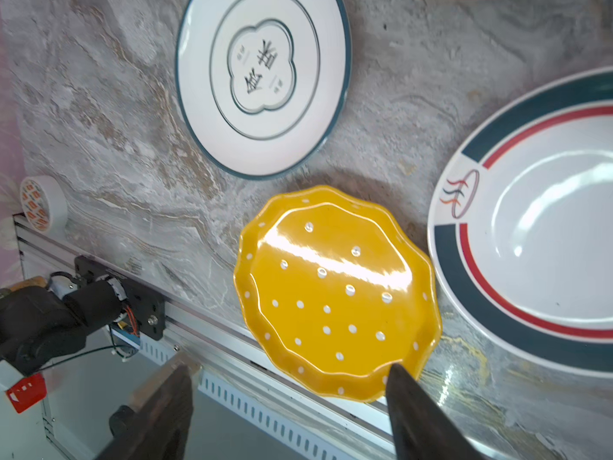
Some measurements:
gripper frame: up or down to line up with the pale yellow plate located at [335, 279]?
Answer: Go down.
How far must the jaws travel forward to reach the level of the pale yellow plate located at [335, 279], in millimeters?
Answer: Something like 165mm.
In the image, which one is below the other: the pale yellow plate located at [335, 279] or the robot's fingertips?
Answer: The robot's fingertips appear below the pale yellow plate located at [335, 279] in the image.
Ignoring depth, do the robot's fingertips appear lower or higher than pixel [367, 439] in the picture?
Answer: In the picture, the robot's fingertips appear higher than pixel [367, 439].
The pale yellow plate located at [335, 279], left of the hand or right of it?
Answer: Right, that's it.
